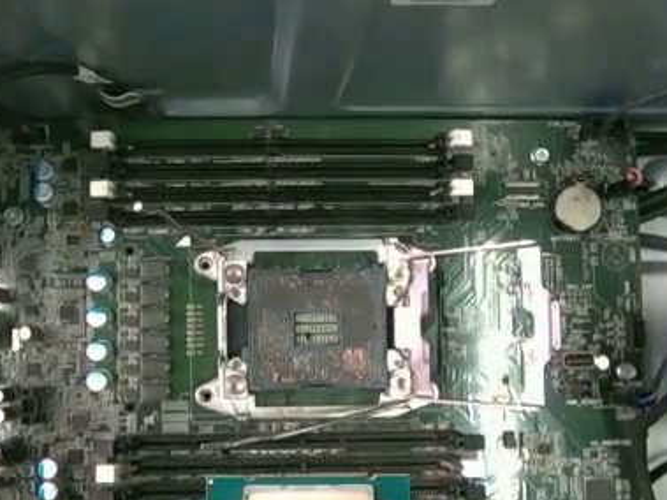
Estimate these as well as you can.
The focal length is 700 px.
In the real scene, the spot at pixel (x=234, y=58) and the spot at pixel (x=588, y=386) are separated by 0.200 meters, point to point.
In the real scene, the spot at pixel (x=60, y=446) and the spot at pixel (x=187, y=349) are separated by 0.067 meters, point to point.
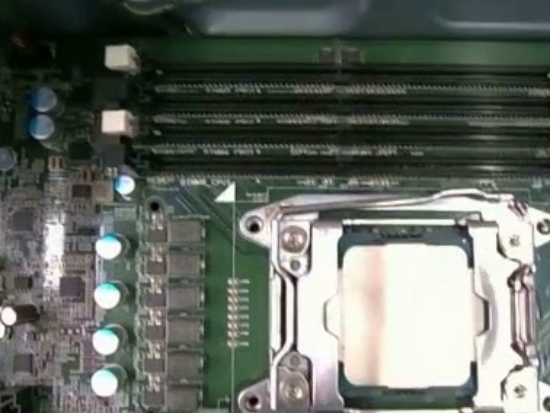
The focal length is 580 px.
In the real scene, the spot at pixel (x=143, y=185) and the motherboard socket @ (x=287, y=309) are separated by 0.061 meters, point to point.
In the real scene, the spot at pixel (x=431, y=359) and the spot at pixel (x=208, y=194) are separated by 0.086 meters, point to point.
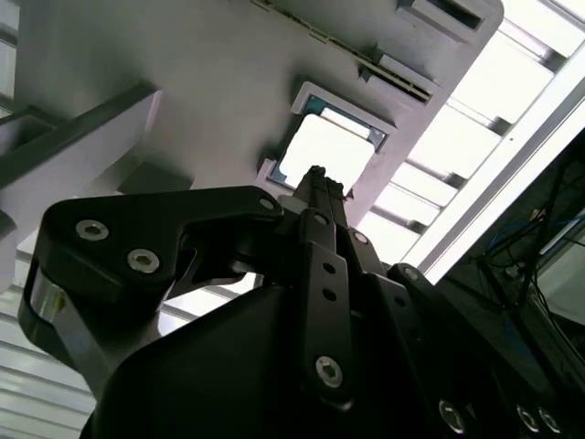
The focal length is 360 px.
In the real scene, the spot at pixel (x=424, y=334) and the cpu @ (x=329, y=147) are separated by 0.131 meters, point to point.
In the real scene, the spot at pixel (x=73, y=47) and the spot at pixel (x=105, y=266) are separated by 0.177 meters, point to point.
